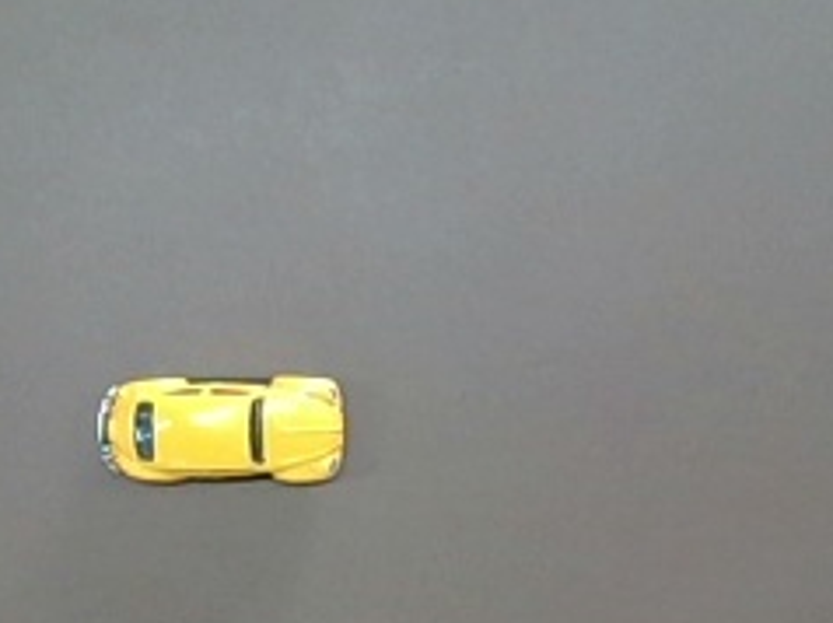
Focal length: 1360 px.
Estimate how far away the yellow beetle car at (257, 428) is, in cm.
61.1
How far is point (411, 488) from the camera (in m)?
0.632
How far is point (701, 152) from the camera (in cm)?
61.4
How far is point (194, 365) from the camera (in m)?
0.624
